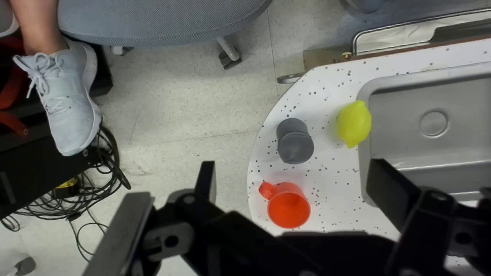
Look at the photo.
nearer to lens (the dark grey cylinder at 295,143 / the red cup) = dark grey cylinder
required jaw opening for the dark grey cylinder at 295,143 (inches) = 1.6
